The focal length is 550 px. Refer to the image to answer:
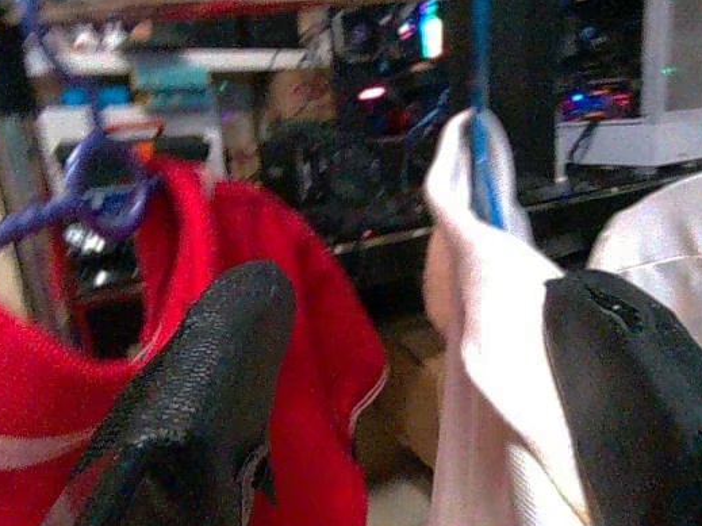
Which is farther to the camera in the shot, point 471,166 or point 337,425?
point 337,425

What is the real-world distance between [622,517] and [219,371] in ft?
0.184

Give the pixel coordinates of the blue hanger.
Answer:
(483,135)

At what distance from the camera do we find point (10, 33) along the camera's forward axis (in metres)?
0.224

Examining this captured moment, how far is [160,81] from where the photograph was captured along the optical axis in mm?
1096

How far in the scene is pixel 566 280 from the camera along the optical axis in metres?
0.093

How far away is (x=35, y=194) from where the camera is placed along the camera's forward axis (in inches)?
9.53

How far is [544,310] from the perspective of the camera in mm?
97

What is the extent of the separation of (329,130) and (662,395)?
0.982 m

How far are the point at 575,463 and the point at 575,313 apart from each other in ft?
0.078

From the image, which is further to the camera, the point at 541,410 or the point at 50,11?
the point at 50,11

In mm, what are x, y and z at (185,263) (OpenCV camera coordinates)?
(-69, 0, 232)

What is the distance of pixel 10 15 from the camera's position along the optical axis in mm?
221

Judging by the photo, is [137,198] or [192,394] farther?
[137,198]

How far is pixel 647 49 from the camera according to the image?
101.3cm

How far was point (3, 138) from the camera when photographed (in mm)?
232

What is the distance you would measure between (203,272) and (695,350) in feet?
0.632

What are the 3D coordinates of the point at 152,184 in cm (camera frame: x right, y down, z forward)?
(-9.4, -3.7, 26.2)
